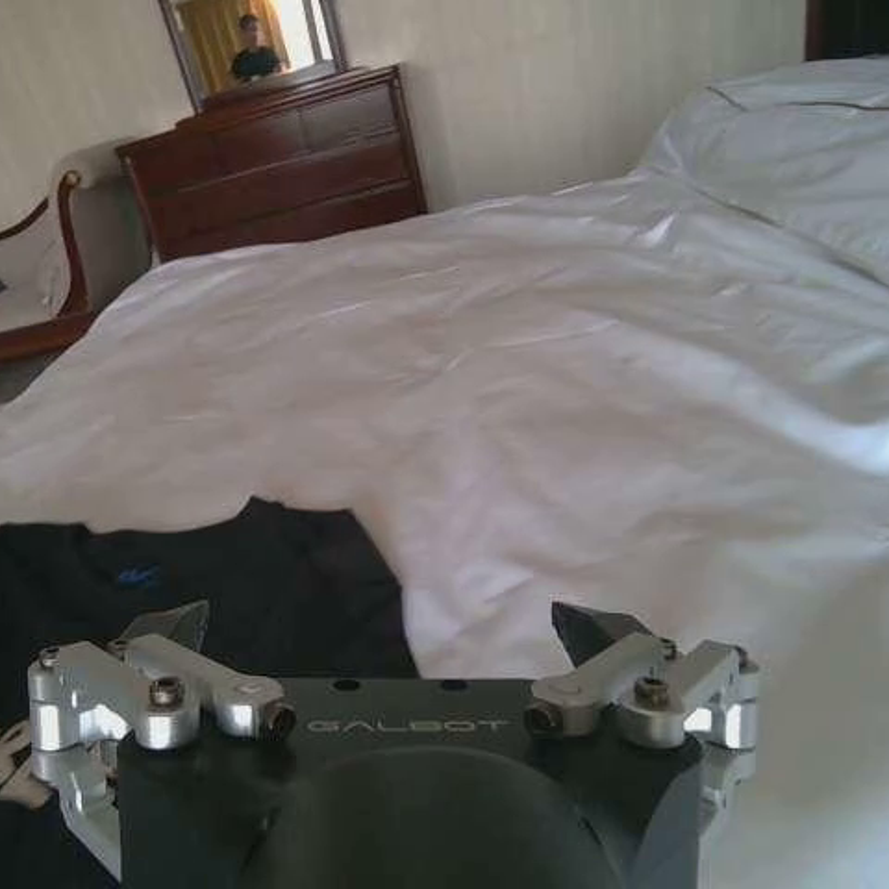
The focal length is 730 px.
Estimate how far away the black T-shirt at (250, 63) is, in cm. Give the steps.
Real size ≈ 20.7 cm
Edge pixels: (231, 69), (278, 57)
Size in pixels = √((278 − 231)² + (69 − 57)²) = 49 px
Distance from the camera = focal length × real size ÷ size in pixels = 730 × 20.7 ÷ 49 = 308.4 cm
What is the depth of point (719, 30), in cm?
284.2
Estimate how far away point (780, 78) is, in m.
1.16
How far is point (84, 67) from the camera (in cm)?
317.0
